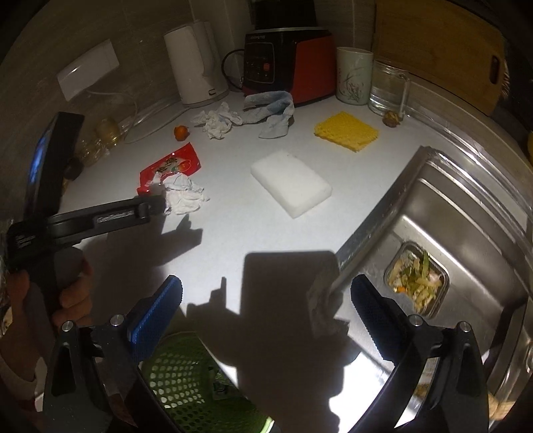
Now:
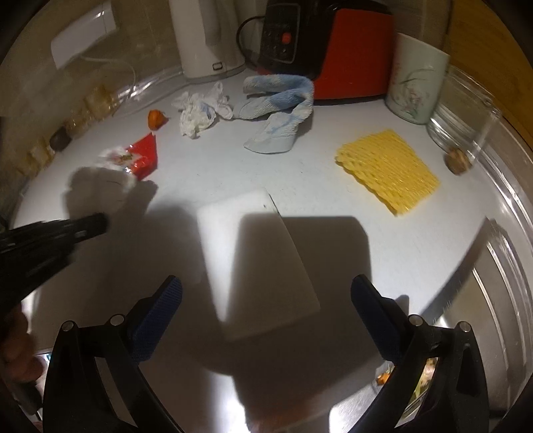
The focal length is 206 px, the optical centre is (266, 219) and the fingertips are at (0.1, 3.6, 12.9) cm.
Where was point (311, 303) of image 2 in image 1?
[326, 186]
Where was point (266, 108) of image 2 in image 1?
[265, 113]
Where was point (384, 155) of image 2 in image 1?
[342, 124]
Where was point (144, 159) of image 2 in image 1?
[188, 161]
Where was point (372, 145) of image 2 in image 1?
[333, 121]
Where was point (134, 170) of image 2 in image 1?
[182, 170]
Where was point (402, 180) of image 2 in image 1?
[356, 134]
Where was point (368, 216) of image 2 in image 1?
[339, 155]
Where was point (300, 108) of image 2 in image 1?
[288, 109]
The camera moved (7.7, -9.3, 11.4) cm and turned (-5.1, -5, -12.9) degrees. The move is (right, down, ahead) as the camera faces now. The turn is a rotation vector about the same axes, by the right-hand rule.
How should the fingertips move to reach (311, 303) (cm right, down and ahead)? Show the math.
Match in image 1: (326, 186)
Lens distortion: too large to triangulate
Depth ≈ 11.3 cm
Right of the camera ≈ 2.7 cm
Down from the camera ≈ 5.0 cm
From the fingertips = (right, down, depth) − fingertips = (2.7, 5.0, 11.3) − (0.1, 3.6, 12.9) = (2.6, 1.4, -1.6) cm
Would closing now pinch that exact spot? maybe
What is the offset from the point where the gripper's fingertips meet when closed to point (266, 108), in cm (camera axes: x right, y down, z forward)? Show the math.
Match in image 1: (265, 113)
Lens distortion: too large to triangulate
Depth ≈ 22.7 cm
Right of the camera ≈ 0.0 cm
Down from the camera ≈ -13.7 cm
From the fingertips = (right, down, depth) − fingertips = (0.0, -13.7, 22.7) − (0.1, 3.6, 12.9) = (-0.1, -17.3, 9.8) cm
Would closing now pinch that exact spot? no
